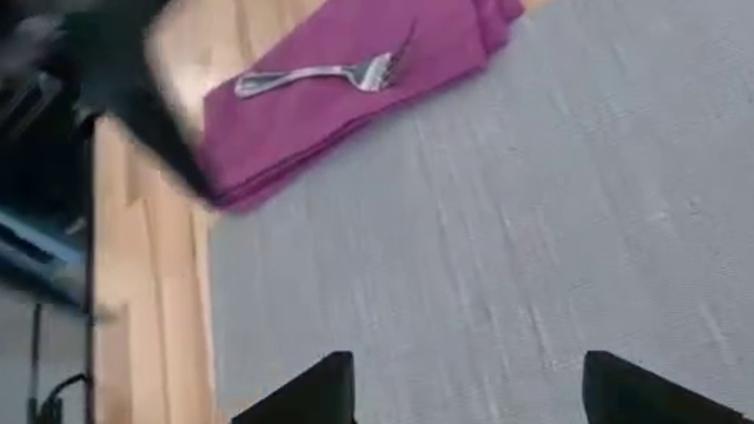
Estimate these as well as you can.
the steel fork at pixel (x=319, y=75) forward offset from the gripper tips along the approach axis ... 29.5 cm
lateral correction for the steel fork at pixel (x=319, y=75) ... left 8.1 cm
